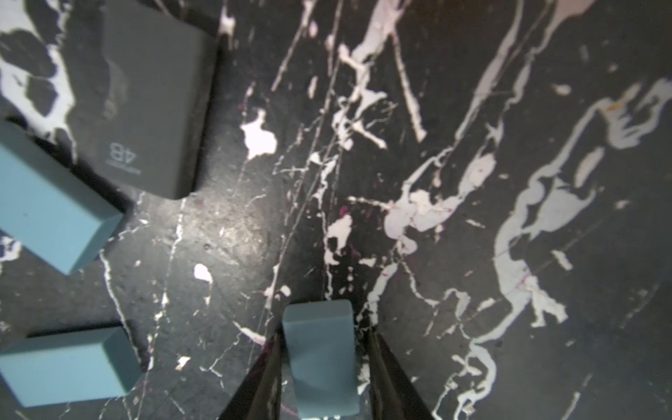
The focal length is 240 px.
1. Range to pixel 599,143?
0.074 m.
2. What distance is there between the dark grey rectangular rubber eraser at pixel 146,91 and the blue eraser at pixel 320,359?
0.095 m.
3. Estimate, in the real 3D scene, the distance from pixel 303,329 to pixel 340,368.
0.021 m.
